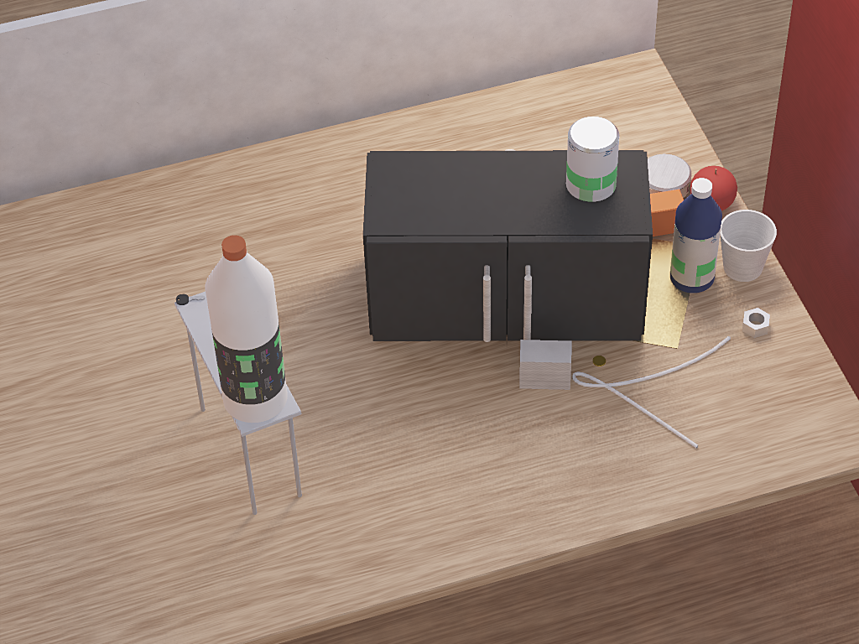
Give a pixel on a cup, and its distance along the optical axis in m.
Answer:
[746, 243], 3.275 m

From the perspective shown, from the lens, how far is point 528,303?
3.06 meters

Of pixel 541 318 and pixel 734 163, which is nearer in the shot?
pixel 541 318

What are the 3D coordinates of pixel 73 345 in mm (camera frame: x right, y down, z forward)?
(-547, 35, 3202)

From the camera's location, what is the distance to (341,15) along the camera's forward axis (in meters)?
3.36

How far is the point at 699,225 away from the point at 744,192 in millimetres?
1353

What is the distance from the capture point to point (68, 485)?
303.1 centimetres

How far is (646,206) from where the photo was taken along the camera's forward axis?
305.0 centimetres

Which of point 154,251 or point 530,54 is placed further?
point 530,54

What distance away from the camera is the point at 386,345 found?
10.458 feet

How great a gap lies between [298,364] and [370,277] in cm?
19.4

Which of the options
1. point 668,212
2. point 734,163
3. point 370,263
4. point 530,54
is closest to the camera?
point 370,263

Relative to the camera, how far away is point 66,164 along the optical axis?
134.41 inches

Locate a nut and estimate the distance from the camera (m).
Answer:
(754, 328), 3.166 m

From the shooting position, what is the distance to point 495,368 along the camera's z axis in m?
3.15

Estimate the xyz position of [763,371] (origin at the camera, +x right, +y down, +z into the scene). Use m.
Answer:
(0.504, 0.074, 3.138)

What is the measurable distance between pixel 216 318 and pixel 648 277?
2.403 feet

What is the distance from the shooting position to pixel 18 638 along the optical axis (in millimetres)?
2866

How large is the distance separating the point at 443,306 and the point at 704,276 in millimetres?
416
